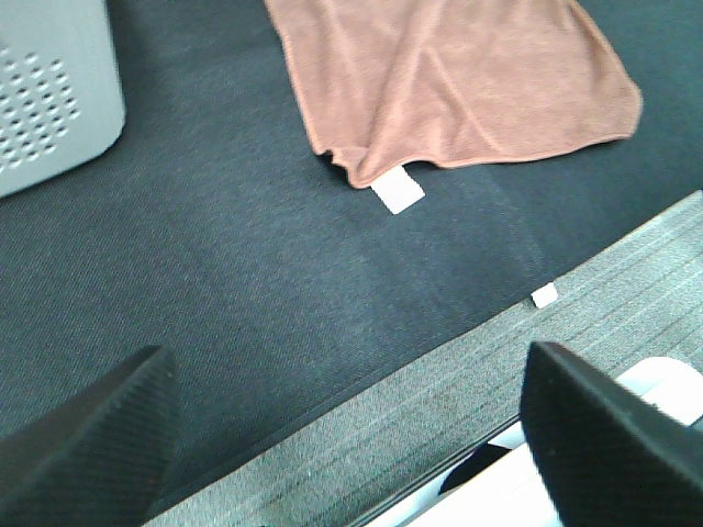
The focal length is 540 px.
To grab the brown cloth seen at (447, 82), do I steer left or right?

right

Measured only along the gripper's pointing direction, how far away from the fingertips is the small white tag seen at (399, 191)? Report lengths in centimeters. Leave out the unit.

30.1

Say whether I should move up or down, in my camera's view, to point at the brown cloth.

up

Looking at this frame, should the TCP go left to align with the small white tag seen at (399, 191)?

No.

